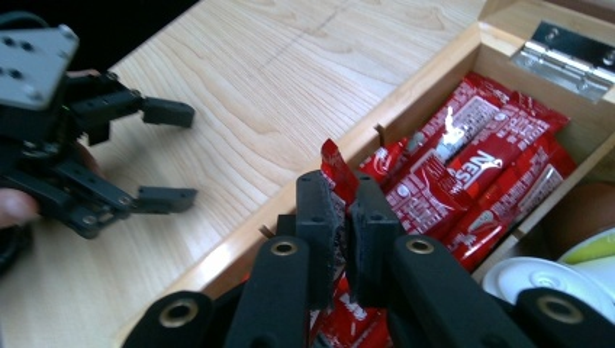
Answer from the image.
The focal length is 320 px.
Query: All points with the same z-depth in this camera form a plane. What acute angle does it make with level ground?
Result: 30 deg
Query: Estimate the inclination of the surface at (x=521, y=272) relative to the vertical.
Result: 71 deg
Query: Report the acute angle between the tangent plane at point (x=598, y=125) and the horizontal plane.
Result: 83 deg
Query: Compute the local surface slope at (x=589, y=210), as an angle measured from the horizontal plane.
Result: 40 deg
